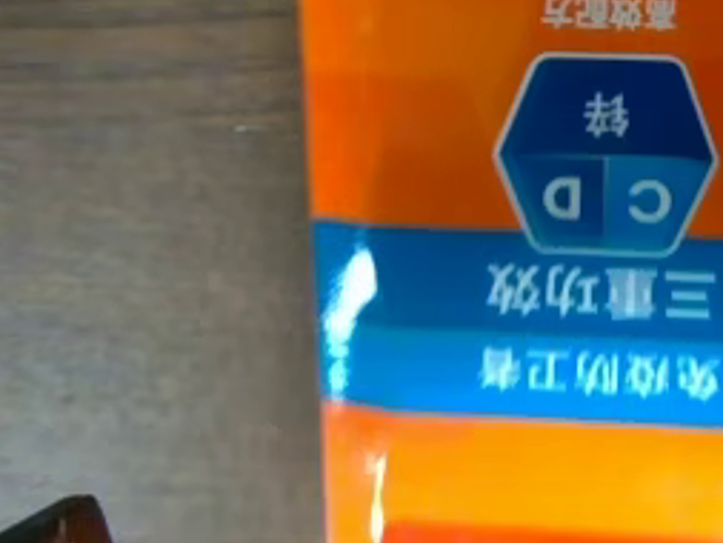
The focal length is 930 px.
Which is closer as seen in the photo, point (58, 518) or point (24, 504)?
point (58, 518)

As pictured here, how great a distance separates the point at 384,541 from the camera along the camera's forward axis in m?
0.119

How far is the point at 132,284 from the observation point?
169 mm

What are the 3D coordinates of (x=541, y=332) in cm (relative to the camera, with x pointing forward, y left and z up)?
(10.4, -2.0, -0.7)

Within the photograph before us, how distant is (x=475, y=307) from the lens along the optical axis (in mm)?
105

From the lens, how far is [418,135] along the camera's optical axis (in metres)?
0.100

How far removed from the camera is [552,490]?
0.363 feet

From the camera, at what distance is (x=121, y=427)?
0.178 meters

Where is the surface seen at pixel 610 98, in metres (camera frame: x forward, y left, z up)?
(0.093, -0.026, 0.018)

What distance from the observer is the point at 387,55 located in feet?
0.322

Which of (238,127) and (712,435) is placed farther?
(238,127)

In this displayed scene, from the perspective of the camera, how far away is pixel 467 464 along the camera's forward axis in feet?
0.369

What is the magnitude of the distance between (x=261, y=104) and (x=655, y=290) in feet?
0.256

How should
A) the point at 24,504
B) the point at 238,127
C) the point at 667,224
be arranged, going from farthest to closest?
the point at 24,504, the point at 238,127, the point at 667,224

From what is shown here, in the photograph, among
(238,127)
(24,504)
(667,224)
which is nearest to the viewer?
(667,224)

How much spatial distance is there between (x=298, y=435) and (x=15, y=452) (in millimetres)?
53

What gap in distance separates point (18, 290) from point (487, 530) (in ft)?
0.325

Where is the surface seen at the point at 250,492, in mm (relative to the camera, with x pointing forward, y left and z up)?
(176, 18, -39)

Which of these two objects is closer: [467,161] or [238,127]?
[467,161]

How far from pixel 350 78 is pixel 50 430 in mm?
109

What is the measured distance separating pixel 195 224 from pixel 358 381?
0.198 feet

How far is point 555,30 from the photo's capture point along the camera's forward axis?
9.2cm

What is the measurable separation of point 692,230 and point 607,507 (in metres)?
0.036
